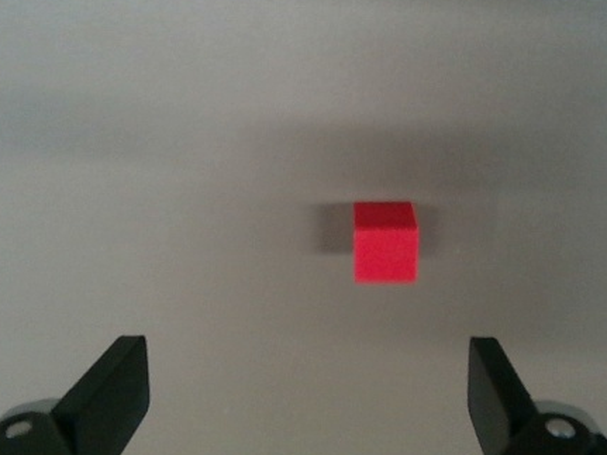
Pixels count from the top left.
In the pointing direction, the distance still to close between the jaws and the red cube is 12.4 cm.
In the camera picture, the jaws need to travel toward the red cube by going up.
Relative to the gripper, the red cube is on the right.
